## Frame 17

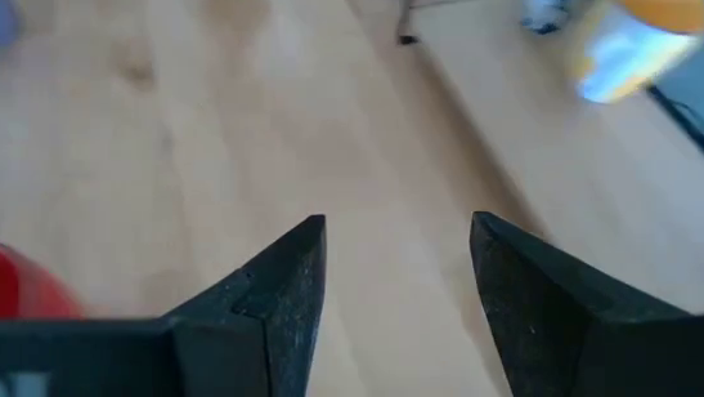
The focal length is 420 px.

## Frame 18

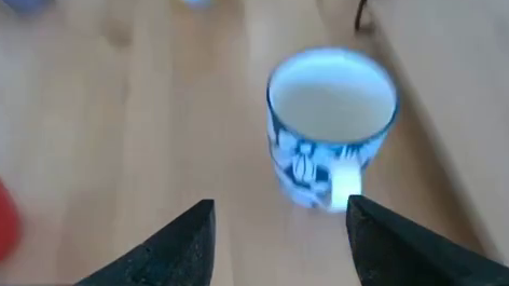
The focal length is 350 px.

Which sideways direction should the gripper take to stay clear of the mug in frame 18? left
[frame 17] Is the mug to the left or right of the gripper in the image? right
